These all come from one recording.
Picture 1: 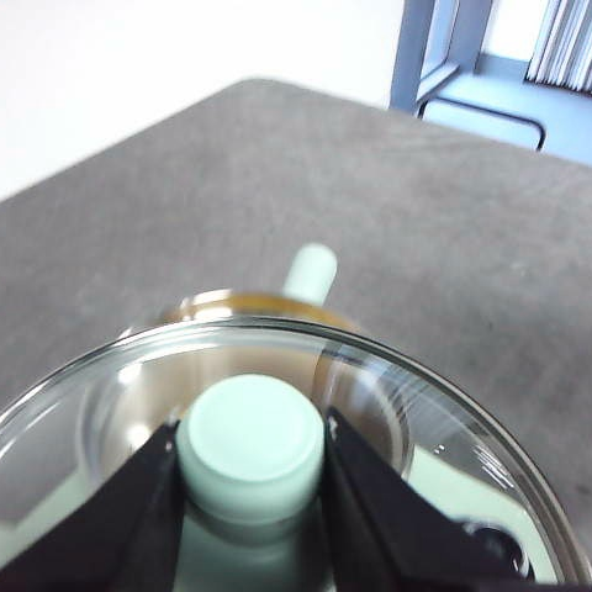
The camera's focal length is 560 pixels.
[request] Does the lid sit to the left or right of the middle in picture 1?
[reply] left
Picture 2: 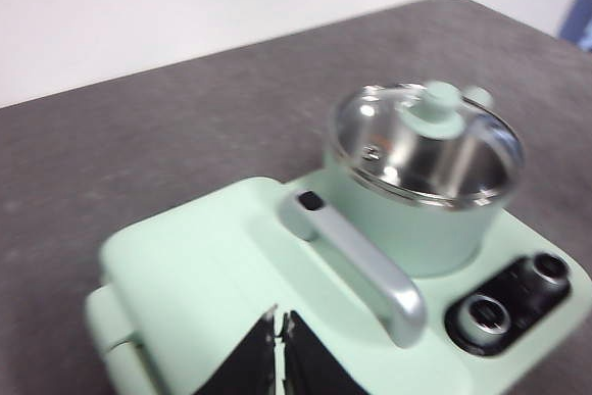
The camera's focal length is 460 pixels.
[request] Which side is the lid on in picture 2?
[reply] right
